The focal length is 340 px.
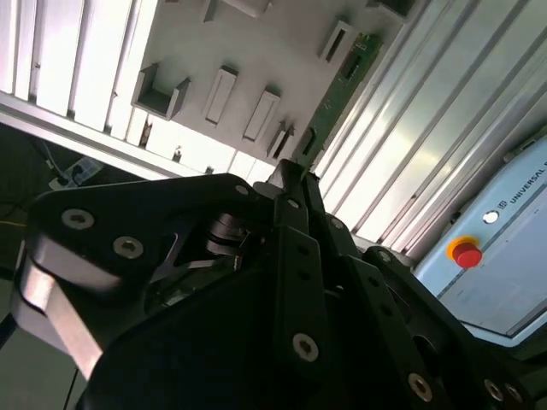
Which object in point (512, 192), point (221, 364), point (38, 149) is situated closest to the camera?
point (221, 364)

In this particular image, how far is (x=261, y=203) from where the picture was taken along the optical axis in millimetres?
117

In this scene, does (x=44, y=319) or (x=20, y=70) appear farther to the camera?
(x=20, y=70)

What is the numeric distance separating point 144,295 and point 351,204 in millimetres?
368

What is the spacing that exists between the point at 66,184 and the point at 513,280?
141.7 centimetres

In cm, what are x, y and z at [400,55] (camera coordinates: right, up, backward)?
(12.6, 14.4, -32.9)

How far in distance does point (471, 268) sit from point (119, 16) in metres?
0.481

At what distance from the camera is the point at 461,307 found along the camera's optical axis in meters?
0.461

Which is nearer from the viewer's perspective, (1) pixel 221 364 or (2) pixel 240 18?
(1) pixel 221 364

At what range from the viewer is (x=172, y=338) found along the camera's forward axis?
0.061 metres

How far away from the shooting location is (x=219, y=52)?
32.0cm

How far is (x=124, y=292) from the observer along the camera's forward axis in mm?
67

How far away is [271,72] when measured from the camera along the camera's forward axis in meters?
0.329

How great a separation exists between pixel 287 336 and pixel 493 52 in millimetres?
380

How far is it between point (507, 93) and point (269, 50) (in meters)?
0.249

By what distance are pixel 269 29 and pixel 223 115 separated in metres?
0.094

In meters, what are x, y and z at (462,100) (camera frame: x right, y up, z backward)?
(0.199, 0.108, -0.351)

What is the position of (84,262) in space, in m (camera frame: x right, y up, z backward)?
(-0.036, -0.011, -0.064)

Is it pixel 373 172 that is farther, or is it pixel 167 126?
pixel 373 172

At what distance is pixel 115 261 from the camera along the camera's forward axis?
0.067m

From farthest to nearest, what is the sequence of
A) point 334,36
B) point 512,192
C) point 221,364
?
point 512,192 → point 334,36 → point 221,364

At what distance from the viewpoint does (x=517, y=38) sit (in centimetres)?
32.0

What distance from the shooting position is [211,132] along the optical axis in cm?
36.1
